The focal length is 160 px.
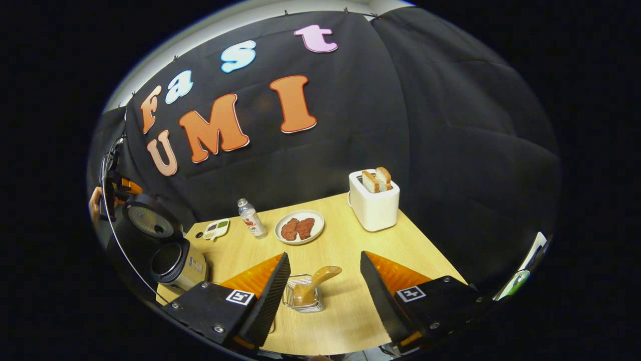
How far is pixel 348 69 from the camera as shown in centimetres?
56.0

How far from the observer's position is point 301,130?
2.202 feet

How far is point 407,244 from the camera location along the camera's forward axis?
403mm

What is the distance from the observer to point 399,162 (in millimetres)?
809

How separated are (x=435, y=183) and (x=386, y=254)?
50.9 centimetres

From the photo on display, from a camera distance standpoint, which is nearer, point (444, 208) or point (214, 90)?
point (214, 90)

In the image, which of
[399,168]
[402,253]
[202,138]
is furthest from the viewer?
[399,168]

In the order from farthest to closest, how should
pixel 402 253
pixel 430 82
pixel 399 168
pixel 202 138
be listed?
pixel 399 168 > pixel 202 138 > pixel 430 82 > pixel 402 253

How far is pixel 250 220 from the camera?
0.541 metres

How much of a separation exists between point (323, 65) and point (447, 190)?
86.6 centimetres

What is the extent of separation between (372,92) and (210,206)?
43.50 inches

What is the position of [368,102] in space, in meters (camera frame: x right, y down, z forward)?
(0.217, -0.431, 0.645)

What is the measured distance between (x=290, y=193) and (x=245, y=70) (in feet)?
2.421

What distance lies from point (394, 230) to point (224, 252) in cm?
66.6

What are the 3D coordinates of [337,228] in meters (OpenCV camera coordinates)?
(0.057, 0.186, 0.563)

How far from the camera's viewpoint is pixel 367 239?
47.6 centimetres

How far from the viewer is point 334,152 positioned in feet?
2.421

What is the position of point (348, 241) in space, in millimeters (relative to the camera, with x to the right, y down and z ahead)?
(87, 214, 487)

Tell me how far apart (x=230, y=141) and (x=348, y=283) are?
0.774m

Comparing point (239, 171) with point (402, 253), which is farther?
point (239, 171)

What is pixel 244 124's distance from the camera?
61.7 centimetres

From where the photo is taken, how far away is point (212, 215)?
0.795 metres
